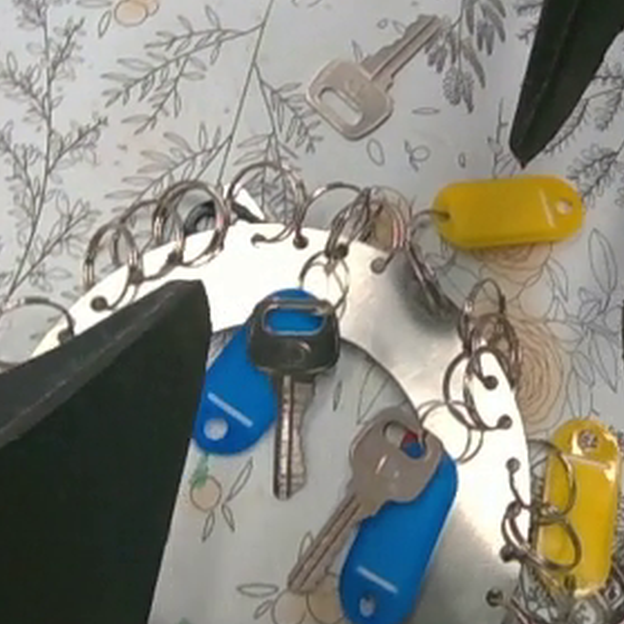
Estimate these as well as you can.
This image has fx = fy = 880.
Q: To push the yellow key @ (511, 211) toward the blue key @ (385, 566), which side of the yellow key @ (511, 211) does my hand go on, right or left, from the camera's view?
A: Right
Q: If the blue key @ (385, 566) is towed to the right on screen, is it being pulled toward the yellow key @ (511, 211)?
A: Yes
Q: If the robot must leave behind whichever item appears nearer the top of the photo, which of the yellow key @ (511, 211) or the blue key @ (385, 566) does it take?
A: The blue key
